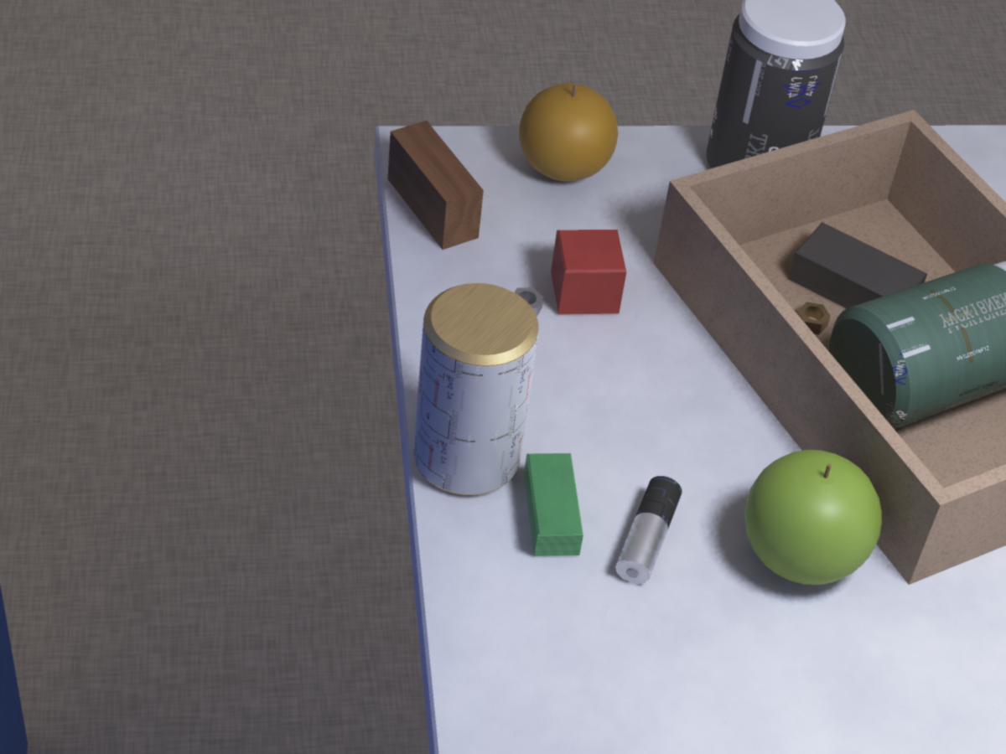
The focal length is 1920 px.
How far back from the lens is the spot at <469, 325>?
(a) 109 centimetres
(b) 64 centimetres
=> a
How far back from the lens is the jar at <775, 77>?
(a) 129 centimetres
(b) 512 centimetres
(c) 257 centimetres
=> a
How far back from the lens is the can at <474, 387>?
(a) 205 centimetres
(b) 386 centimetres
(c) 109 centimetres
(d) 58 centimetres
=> c
